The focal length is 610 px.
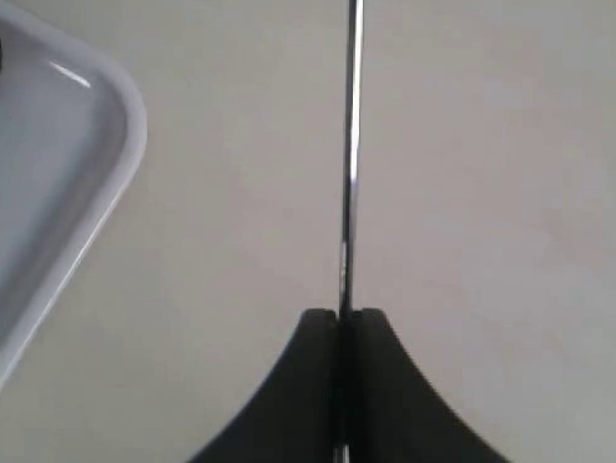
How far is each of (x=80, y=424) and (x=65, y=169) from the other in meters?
0.08

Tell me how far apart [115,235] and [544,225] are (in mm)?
141

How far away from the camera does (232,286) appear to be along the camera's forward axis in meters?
0.20

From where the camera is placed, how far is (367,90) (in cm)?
21.0

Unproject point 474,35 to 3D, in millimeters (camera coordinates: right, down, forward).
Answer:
(59, -70, 212)

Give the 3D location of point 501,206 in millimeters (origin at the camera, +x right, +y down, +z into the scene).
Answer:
(65, -8, 204)

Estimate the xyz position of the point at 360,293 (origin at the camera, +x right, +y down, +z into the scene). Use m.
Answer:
(0.017, 0.020, 0.201)

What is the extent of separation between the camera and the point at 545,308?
0.656ft

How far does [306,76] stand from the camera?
8.30 inches

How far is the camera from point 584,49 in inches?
8.28

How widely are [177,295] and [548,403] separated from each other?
122 millimetres

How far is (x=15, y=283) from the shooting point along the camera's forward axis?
7.92 inches

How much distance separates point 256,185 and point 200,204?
0.063ft

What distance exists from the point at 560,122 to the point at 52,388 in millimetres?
186

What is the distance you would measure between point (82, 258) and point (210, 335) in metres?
0.05

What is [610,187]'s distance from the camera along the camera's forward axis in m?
0.20

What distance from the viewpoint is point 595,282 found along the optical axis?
20.0 cm

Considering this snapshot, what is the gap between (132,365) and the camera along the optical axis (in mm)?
200
